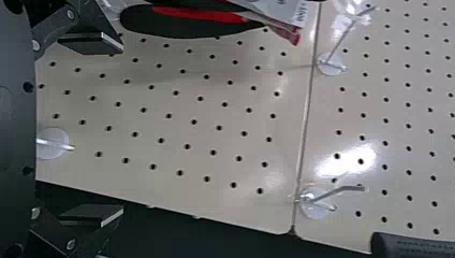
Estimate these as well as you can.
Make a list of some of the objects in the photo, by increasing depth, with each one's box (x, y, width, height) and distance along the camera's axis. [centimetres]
- clear plastic hook: [35, 128, 40, 32]; 24.0 cm
- clear plastic hook: [298, 186, 68, 33]; 24.6 cm
- white pegboard: [36, 5, 282, 228]; 26.4 cm
- white pegboard: [295, 0, 160, 253]; 28.5 cm

